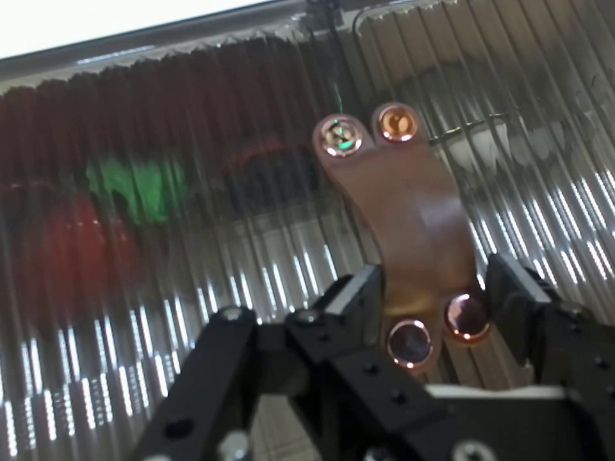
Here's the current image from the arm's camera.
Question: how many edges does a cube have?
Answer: 12

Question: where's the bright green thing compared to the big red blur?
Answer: just above it, to the right

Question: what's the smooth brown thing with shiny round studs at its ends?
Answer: a strap, looks like leather

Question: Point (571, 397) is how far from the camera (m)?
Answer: 0.093 m.

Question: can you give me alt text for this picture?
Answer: a black robot gripper reaches toward a small strap with metal studs in front of clear ribbed plastic.

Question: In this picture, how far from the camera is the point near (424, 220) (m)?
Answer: 0.170 m.

